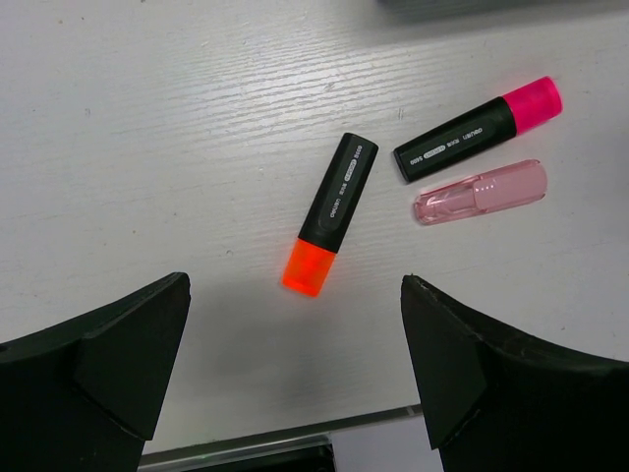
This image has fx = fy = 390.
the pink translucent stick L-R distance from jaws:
114 millimeters right.
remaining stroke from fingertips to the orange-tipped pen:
83 millimeters.
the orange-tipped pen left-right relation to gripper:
Right.
